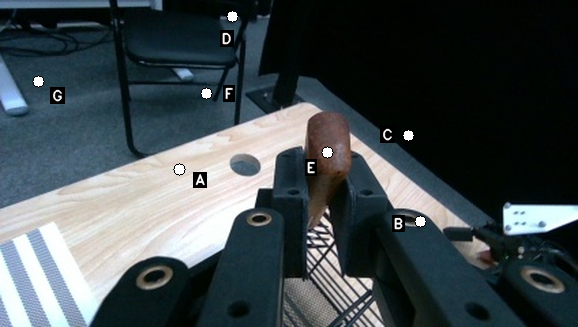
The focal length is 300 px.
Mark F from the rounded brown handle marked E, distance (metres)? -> 1.61
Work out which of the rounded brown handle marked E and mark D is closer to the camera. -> rounded brown handle marked E
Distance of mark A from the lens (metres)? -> 0.43
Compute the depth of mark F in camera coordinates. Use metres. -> 1.59
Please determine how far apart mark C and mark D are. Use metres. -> 1.57
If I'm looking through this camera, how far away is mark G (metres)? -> 1.33
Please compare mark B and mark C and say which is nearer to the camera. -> mark B
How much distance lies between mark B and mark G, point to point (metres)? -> 1.76
